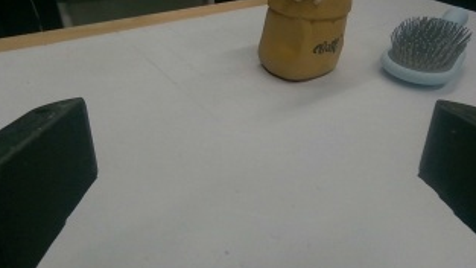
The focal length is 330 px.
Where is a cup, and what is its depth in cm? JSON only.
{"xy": [304, 28], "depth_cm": 28.7}
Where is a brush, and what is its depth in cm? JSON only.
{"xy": [428, 49], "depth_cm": 32.3}
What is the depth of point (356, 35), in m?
0.43
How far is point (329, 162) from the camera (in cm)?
22.8
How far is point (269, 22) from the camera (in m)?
0.31
